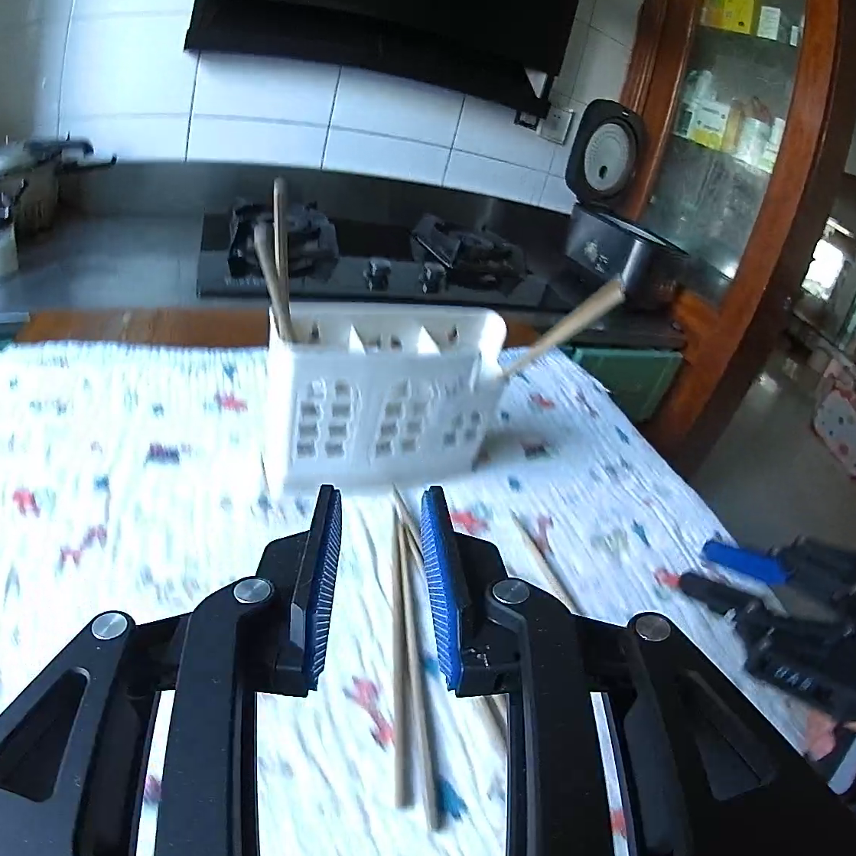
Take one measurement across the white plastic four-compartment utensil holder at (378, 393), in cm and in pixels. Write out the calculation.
Real size ≈ 14.7 cm
Opposite edges: (381, 483), (388, 304)
Size in the image = sqrt((388 - 381)^2 + (483 - 304)^2) = 179 px
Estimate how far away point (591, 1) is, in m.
0.915
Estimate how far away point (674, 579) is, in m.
0.358
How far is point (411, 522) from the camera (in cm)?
36.7
